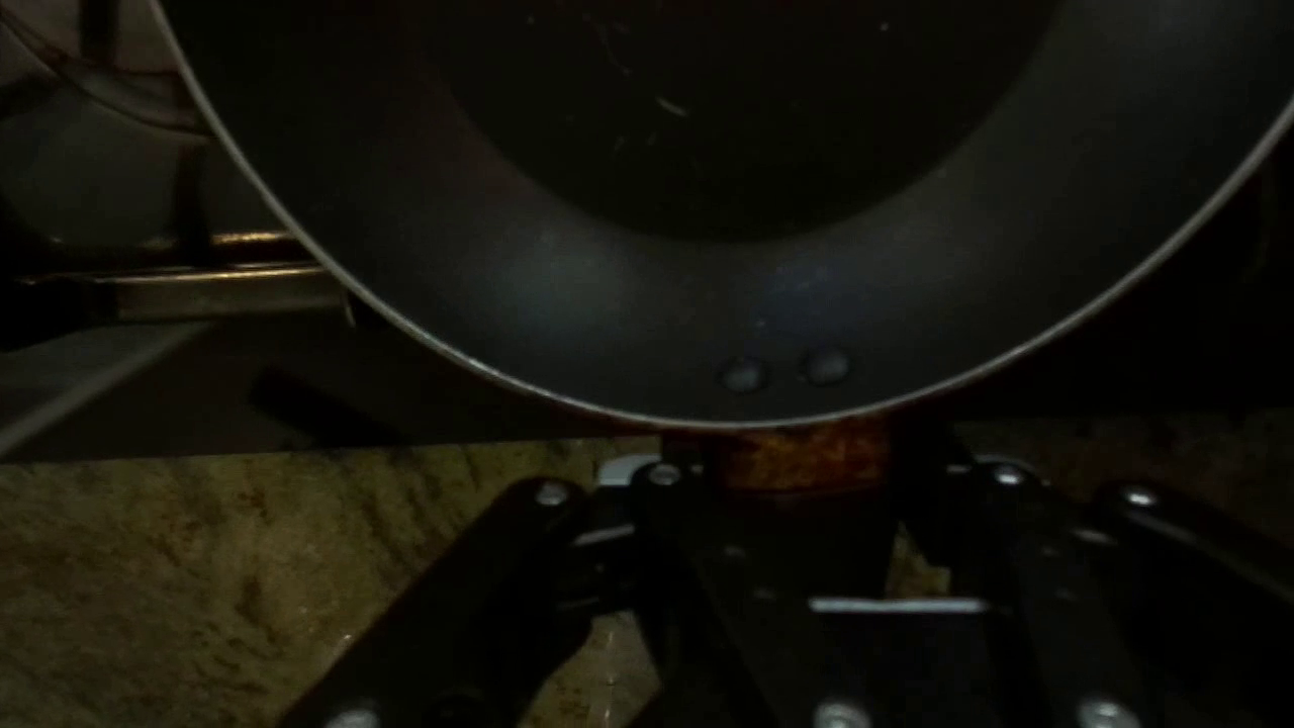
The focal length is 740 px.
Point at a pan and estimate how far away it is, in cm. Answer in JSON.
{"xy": [730, 215], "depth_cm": 16.7}
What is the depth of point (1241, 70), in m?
0.123
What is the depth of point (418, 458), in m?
0.277
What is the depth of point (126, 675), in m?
0.318
